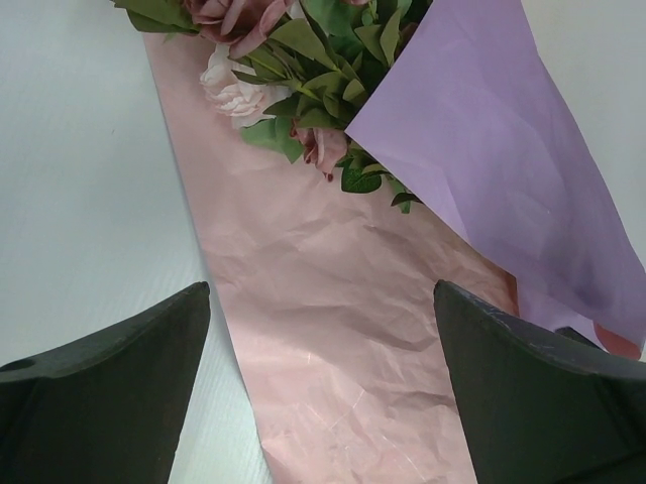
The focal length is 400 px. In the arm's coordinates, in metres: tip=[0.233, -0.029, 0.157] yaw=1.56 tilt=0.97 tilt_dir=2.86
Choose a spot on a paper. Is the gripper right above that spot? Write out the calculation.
Paper: pixel (485, 151)
Spot straight below the gripper: (253, 276)
Gap right in the picture ≈ 0.136 m
Gap up in the picture ≈ 0.081 m
Picture right, in the arm's axes = (cos(yaw), sin(yaw)) = (cos(1.56), sin(1.56)) = (0.011, 1.000)
Picture up, in the arm's axes = (-sin(yaw), cos(yaw)) = (-1.000, 0.011)
Move = gap right × picture right + gap up × picture up = 0.136 × (0.011, 1.000) + 0.081 × (-1.000, 0.011) = (-0.080, 0.137) m
Target = tip + move = (0.233, -0.029) + (-0.080, 0.137) = (0.153, 0.108) m
Length of the move = √((-0.080)² + 0.137²) = 0.159 m
Lined up (within 0.02 m)? 0.159 ≥ 0.02, so no
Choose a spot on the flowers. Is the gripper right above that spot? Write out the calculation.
Flowers: pixel (304, 82)
Spot straight below the gripper: (253, 276)
Gap right in the picture ≈ 0.012 m
Gap up in the picture ≈ 0.107 m
Picture right, in the arm's axes = (cos(yaw), sin(yaw)) = (cos(1.56), sin(1.56)) = (0.011, 1.000)
Picture up, in the arm's axes = (-sin(yaw), cos(yaw)) = (-1.000, 0.011)
Move = gap right × picture right + gap up × picture up = 0.012 × (0.011, 1.000) + 0.107 × (-1.000, 0.011) = (-0.107, 0.013) m
Target = tip + move = (0.233, -0.029) + (-0.107, 0.013) = (0.126, -0.016) m
Length of the move = √((-0.107)² + 0.013²) = 0.108 m
Lined up (within 0.02 m)? 0.108 ≥ 0.02, so no
